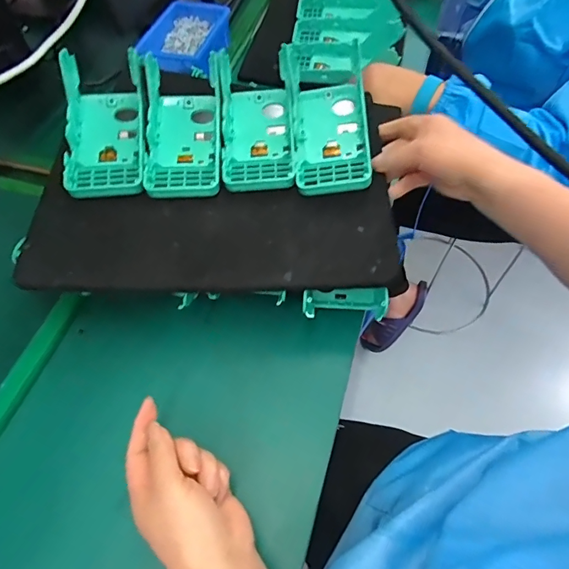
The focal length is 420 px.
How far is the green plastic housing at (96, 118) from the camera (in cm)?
43.5
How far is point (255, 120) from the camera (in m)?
0.414
